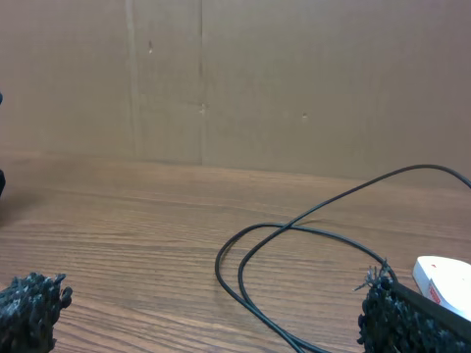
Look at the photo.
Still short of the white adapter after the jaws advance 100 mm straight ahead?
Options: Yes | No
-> Yes
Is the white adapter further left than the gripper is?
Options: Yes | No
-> No
